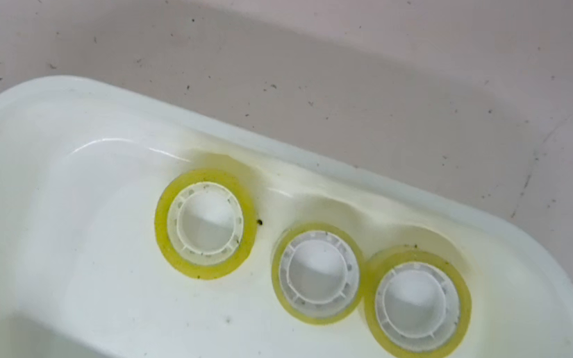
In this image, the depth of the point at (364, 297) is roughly twenty-three centimetres.
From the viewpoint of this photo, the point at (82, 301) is twenty-three centimetres away.
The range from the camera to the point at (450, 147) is twenty-four centimetres.
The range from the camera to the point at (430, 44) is twenty-four centimetres.
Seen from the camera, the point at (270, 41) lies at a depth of twenty-four centimetres.
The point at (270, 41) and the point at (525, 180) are fourteen centimetres apart.
